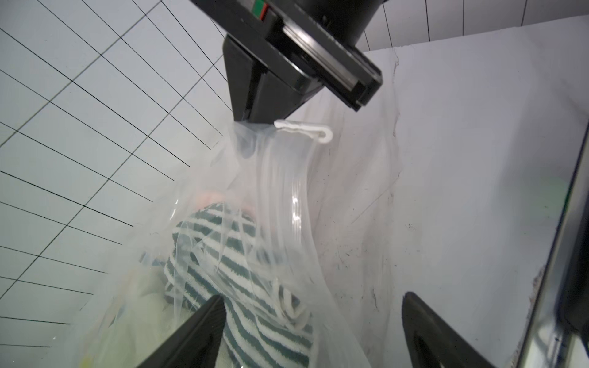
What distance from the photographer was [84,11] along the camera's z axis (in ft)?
1.40

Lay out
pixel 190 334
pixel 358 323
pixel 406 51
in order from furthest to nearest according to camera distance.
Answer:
1. pixel 406 51
2. pixel 358 323
3. pixel 190 334

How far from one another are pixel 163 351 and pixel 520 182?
282 millimetres

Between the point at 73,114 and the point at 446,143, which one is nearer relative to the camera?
the point at 446,143

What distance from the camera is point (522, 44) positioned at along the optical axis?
0.26 m

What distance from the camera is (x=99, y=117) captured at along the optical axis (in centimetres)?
48.3

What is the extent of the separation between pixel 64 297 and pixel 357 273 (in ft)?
2.44

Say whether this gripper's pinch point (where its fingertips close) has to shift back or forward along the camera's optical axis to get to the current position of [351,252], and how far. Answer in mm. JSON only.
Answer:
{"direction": "forward", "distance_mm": 141}

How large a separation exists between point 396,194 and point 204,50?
63.8 centimetres

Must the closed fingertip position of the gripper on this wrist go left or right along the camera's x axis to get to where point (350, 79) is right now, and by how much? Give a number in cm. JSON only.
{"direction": "right", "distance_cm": 2.1}

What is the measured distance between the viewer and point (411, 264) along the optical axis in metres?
0.20

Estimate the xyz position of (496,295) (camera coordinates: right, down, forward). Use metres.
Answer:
(0.155, 0.083, 0.164)

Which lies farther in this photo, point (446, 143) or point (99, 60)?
point (99, 60)

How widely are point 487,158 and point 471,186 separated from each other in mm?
35

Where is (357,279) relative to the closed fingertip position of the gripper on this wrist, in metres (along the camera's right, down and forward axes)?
(0.059, 0.044, 0.125)

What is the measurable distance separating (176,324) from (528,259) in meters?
0.40

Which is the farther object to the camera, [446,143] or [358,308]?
[446,143]

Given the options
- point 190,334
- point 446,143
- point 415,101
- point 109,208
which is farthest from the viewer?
point 109,208

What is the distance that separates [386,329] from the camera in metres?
0.19

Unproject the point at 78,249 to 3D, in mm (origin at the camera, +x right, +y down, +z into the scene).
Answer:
(-563, 153, 518)

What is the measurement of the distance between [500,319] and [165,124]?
0.72 m

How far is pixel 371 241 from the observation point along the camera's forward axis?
0.23 meters

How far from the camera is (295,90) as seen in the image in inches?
3.84

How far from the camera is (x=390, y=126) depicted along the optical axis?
0.978 ft

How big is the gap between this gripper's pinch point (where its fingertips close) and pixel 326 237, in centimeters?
16.9

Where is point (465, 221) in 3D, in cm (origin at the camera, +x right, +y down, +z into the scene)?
(15.7, 3.4, 19.8)

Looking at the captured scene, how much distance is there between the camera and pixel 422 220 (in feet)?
0.71
